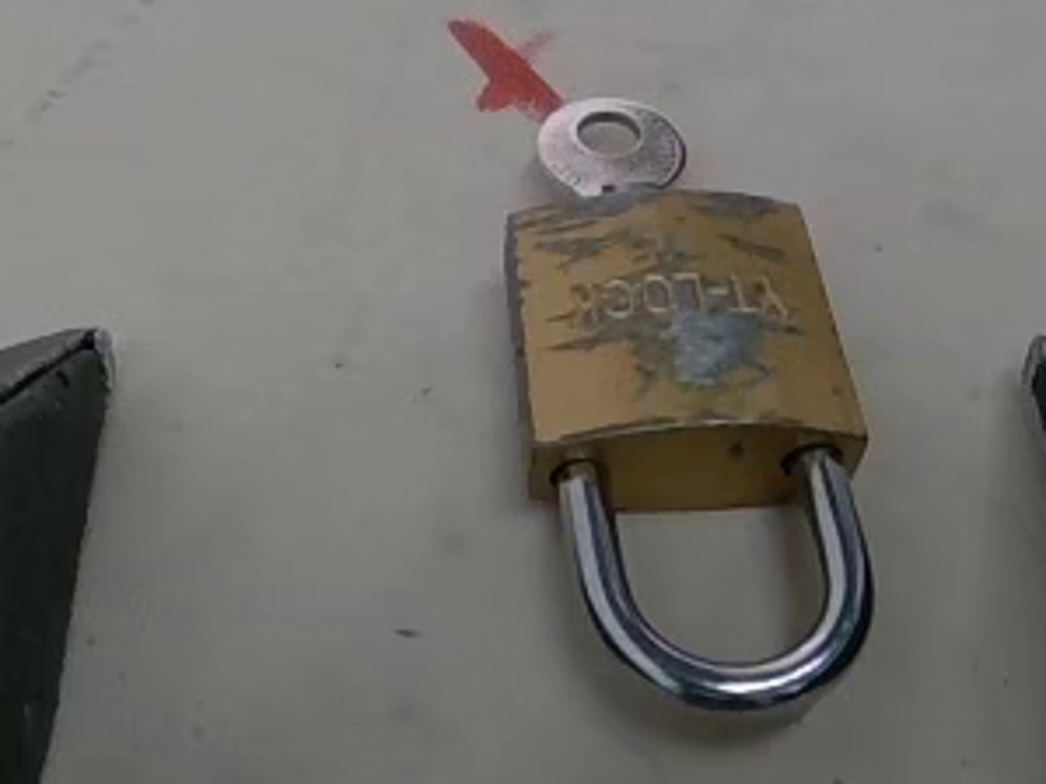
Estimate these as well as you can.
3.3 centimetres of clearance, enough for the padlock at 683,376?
Yes.
